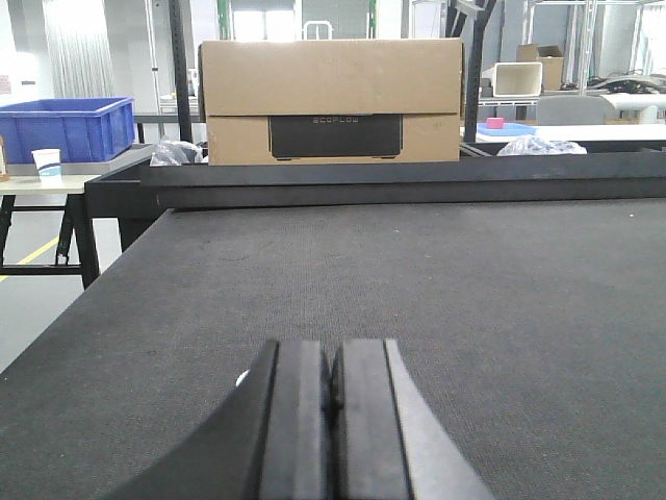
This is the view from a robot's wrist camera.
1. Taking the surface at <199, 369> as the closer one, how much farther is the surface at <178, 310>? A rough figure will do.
108 millimetres
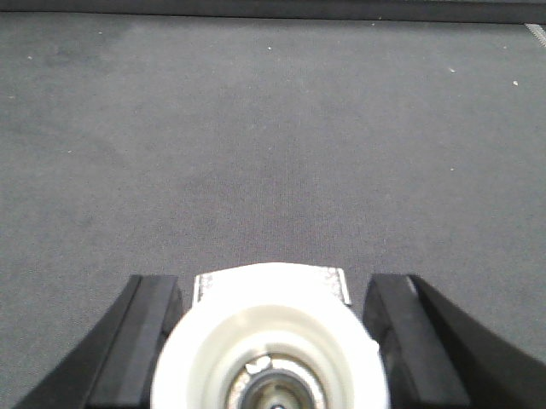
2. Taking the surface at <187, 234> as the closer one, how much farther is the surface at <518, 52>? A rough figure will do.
270 millimetres
